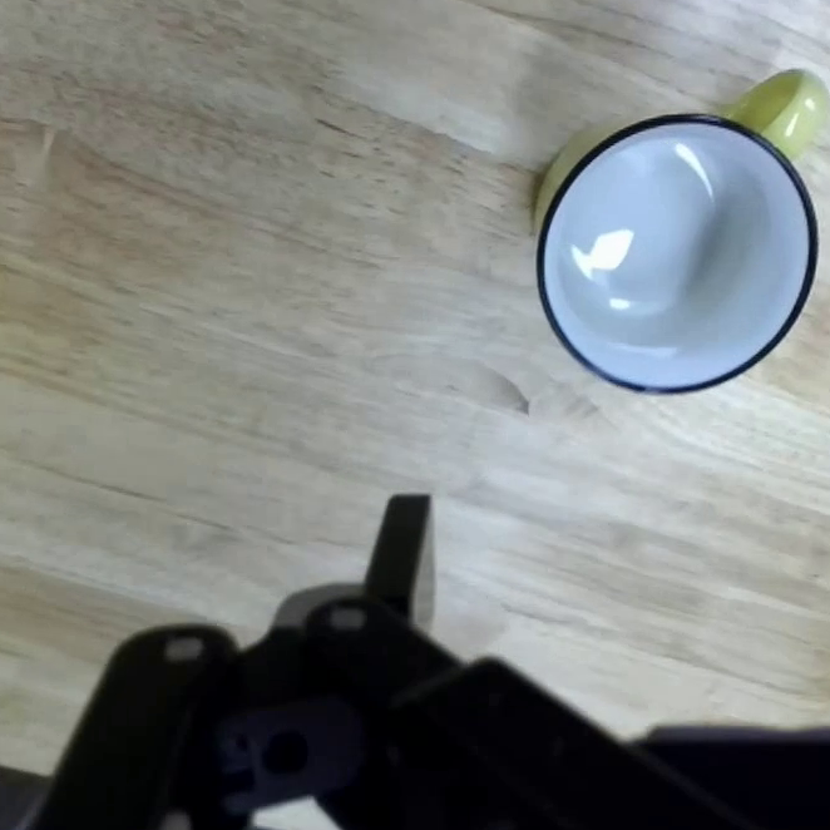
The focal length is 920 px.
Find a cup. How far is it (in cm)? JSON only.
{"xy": [677, 250], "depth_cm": 39.1}
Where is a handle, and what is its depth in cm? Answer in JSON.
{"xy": [784, 109], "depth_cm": 31.4}
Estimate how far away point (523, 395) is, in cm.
42.0
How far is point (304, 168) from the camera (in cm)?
37.8
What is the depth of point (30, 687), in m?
0.463
